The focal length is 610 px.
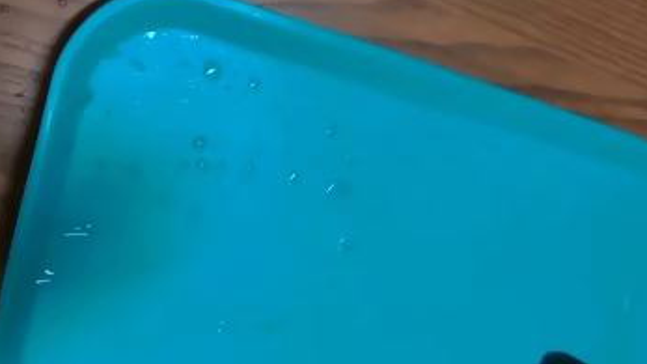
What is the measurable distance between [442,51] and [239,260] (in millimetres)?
141

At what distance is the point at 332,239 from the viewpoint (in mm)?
285

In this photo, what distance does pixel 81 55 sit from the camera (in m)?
0.21

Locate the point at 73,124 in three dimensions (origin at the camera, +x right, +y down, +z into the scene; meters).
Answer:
(-0.095, -0.022, 0.219)

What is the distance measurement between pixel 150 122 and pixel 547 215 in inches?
8.85

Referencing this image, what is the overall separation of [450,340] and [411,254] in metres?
0.06

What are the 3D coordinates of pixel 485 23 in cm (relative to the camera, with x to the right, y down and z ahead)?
(7.9, -7.9, 31.4)

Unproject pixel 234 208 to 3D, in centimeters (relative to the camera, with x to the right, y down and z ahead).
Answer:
(-3.9, 1.1, 25.9)

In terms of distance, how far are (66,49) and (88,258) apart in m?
0.08

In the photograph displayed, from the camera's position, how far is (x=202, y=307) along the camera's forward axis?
0.846 ft

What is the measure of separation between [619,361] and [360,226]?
207mm

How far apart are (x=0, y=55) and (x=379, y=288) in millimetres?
199

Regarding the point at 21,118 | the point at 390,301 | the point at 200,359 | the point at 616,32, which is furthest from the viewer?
the point at 616,32

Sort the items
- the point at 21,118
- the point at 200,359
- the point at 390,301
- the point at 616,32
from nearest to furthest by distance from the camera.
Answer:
1. the point at 21,118
2. the point at 200,359
3. the point at 390,301
4. the point at 616,32

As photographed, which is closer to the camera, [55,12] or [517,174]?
[55,12]

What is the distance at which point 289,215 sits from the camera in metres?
0.27

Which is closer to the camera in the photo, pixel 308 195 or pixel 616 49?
pixel 308 195

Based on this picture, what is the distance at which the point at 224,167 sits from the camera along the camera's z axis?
25.4 centimetres

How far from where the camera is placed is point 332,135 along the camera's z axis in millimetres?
278

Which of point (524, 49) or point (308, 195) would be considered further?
point (524, 49)

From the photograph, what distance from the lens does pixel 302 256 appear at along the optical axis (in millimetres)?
279

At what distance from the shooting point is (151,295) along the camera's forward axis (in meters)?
0.25

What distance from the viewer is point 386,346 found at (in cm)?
30.9
